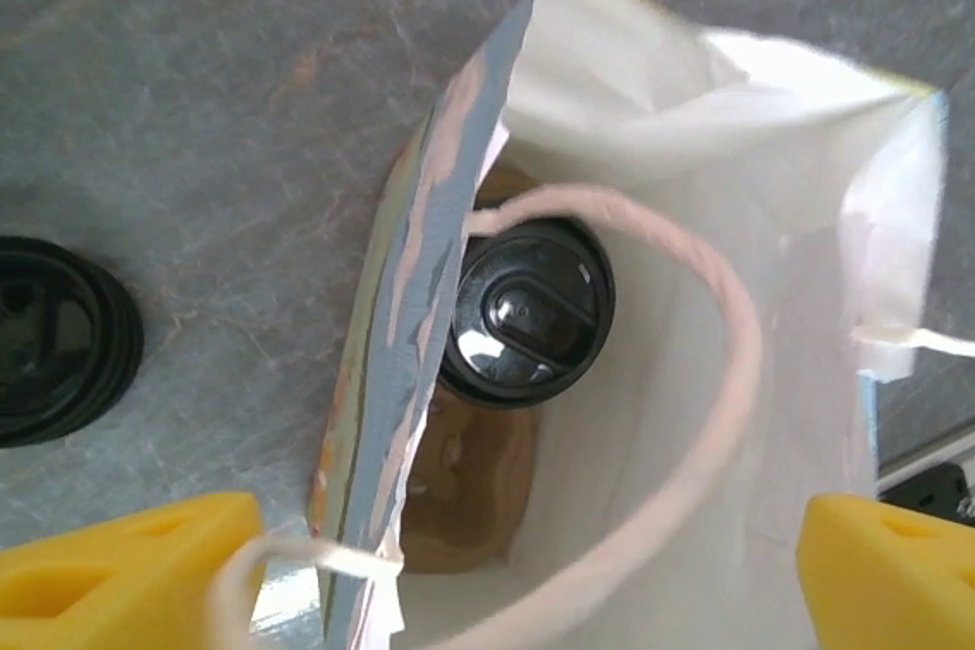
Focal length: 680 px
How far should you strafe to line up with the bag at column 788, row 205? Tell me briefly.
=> About 8.2 centimetres to the right.
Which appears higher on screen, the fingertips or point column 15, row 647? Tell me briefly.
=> In the 2D image, the fingertips appear higher than point column 15, row 647.
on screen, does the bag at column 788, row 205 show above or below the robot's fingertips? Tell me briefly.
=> The bag at column 788, row 205 appears above the robot's fingertips in the picture.
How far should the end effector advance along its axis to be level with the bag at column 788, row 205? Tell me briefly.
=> Approx. 13.5 centimetres.
